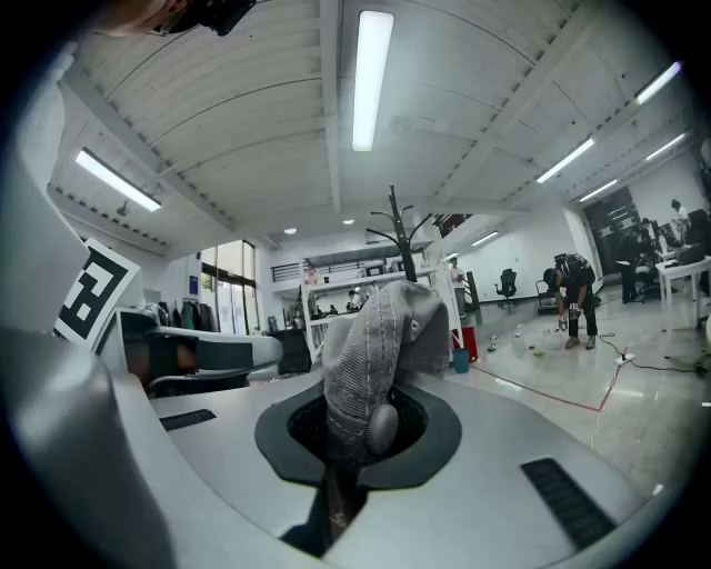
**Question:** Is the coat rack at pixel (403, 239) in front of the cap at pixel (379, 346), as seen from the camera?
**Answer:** no

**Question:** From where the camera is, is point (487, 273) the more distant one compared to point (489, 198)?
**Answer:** yes

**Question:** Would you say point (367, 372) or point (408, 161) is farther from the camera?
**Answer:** point (408, 161)

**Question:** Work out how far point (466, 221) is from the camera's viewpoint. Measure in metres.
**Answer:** 4.4

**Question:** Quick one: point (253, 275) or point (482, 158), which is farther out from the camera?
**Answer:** point (253, 275)

